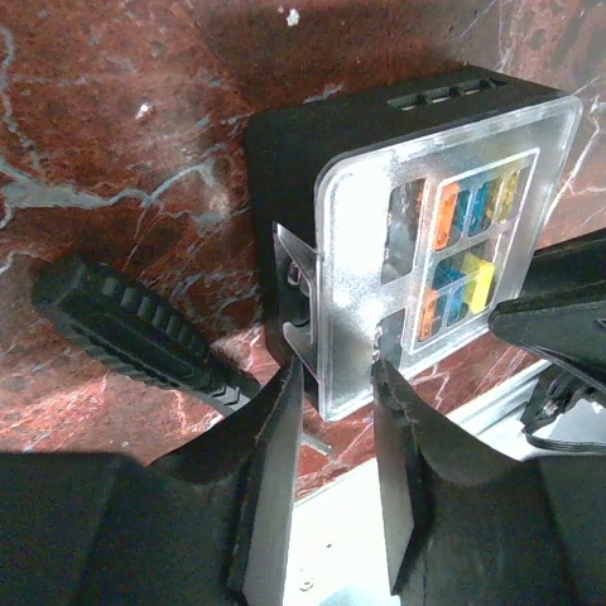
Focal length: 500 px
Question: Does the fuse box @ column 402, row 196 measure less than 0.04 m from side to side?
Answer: No

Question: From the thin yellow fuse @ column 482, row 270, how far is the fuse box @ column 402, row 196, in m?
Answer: 0.054 m

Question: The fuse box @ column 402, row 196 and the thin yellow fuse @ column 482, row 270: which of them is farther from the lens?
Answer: The thin yellow fuse

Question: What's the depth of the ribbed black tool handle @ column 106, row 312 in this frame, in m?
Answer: 0.107 m

